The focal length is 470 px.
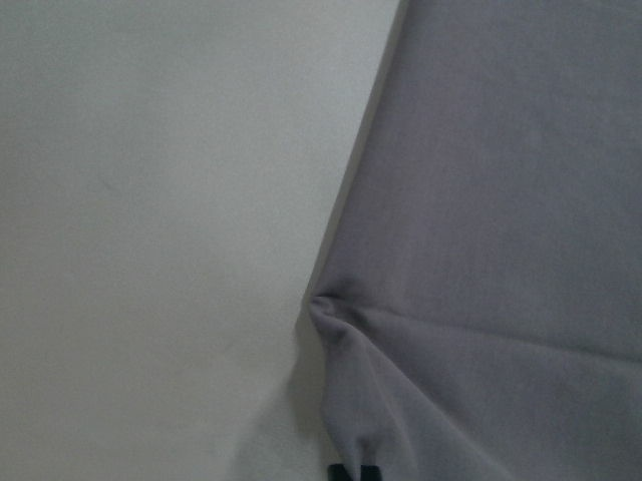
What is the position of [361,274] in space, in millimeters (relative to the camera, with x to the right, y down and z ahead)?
(16, 12, 187)

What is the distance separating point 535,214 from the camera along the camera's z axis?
204 millimetres

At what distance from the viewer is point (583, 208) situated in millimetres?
206

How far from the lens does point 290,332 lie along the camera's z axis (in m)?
0.193

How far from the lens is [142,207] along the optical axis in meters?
0.190

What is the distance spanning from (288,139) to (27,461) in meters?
0.161

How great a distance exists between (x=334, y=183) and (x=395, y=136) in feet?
0.109

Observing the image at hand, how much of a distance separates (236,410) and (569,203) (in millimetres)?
168

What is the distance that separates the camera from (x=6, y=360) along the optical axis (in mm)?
175

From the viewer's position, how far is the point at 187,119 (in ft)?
0.648

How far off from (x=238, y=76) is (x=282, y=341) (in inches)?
4.55

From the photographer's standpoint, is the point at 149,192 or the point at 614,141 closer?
the point at 149,192

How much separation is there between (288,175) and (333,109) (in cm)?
3.7

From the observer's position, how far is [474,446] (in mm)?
173

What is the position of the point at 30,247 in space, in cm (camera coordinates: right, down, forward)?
(-11.3, 0.1, 18.1)

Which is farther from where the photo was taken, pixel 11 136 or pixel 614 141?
pixel 614 141

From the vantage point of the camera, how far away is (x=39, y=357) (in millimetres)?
177

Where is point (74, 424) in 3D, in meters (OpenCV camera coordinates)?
(-0.093, 0.069, 0.176)

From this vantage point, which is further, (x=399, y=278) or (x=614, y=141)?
(x=614, y=141)

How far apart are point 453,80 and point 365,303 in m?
0.109

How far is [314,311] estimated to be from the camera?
0.186 m
